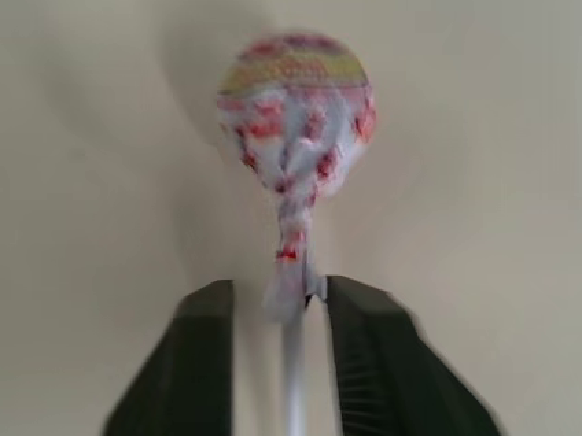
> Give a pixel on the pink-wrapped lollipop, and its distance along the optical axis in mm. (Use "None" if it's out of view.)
(x=295, y=96), 90 millimetres
